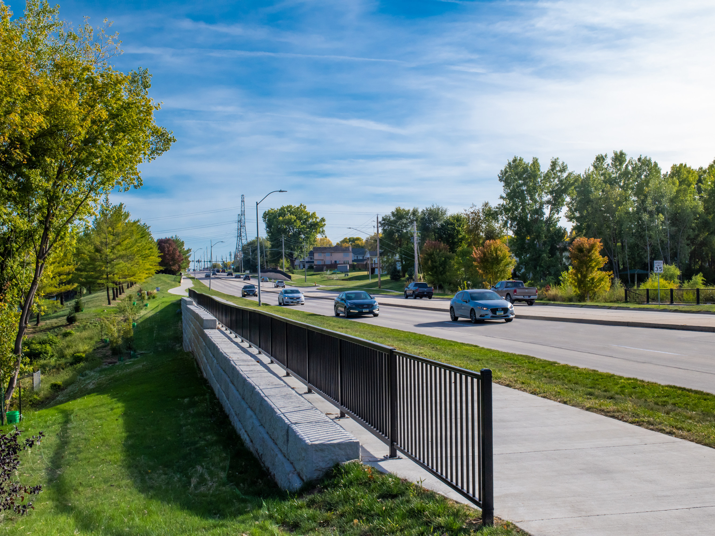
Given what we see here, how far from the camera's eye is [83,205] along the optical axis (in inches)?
812

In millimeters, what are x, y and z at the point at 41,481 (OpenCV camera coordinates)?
(-4704, 3182, 8203)

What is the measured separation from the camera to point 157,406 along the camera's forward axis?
13.1m

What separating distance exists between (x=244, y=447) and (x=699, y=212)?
252 ft

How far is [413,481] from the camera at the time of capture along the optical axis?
4.71 meters

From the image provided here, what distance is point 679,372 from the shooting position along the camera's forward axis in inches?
417

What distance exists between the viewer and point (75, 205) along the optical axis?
2019 cm

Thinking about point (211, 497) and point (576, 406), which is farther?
point (576, 406)

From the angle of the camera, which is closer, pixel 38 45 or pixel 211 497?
pixel 211 497

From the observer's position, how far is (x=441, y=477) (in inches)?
167

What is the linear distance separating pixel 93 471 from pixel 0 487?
277cm

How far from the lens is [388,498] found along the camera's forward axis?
14.5 ft

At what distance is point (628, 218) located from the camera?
69.4 meters

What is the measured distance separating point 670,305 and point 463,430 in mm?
31449

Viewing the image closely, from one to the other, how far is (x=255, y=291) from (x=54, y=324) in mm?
21770

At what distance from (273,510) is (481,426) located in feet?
7.21

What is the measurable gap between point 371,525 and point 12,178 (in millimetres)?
18807

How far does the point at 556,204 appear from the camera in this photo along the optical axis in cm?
7404

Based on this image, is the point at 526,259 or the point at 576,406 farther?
the point at 526,259

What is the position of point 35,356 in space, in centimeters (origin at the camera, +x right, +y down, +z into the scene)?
(-2009, 550, 3443)

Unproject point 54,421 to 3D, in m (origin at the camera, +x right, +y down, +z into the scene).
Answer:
(-7.75, 3.93, 14.12)

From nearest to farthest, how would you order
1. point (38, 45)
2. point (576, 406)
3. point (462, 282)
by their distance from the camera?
point (576, 406) → point (38, 45) → point (462, 282)

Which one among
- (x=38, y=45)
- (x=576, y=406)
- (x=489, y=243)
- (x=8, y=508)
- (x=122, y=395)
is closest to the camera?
(x=8, y=508)
